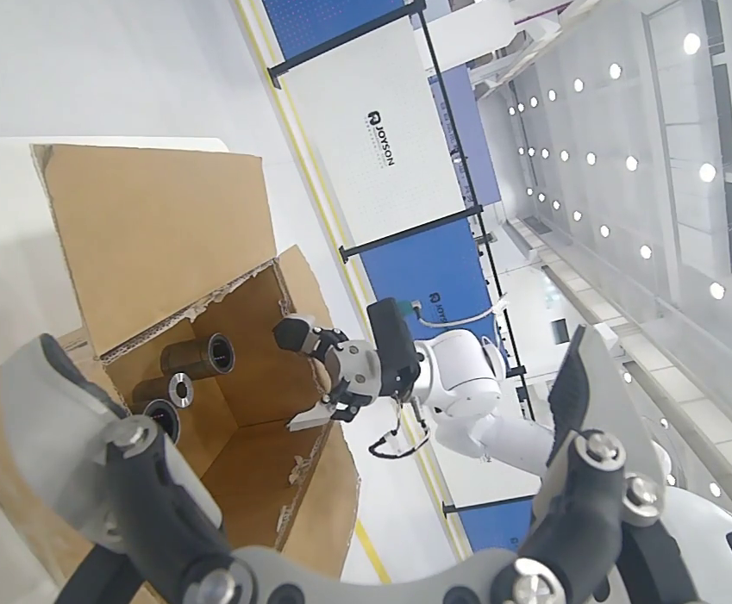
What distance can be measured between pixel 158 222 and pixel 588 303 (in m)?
7.740

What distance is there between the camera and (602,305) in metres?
6.926

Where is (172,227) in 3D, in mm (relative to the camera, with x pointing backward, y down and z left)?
(-314, -56, 146)

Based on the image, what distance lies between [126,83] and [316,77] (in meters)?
1.634

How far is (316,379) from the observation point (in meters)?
0.573

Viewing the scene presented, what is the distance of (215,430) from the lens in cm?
55.9

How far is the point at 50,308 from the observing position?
0.387 meters

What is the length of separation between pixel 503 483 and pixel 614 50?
19.917 ft

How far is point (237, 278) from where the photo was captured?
1.370 feet

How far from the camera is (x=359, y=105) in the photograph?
287.9cm

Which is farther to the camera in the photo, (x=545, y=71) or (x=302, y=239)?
(x=545, y=71)

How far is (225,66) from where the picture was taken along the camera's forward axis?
92.19 inches

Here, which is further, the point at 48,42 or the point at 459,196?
the point at 459,196

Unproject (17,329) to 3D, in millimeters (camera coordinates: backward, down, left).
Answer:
(-354, 24, 303)

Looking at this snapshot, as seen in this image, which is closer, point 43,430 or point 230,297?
point 43,430

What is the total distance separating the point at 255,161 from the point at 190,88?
72.36 inches

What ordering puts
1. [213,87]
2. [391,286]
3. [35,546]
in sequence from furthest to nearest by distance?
[391,286] → [213,87] → [35,546]

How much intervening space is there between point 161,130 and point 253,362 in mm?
1481

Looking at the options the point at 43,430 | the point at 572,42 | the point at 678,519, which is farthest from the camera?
the point at 572,42

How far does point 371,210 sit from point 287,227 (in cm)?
80.8

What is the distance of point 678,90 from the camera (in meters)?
4.877

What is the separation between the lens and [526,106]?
7.321 m

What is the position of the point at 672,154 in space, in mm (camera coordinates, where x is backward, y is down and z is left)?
(-5219, -1943, -4021)
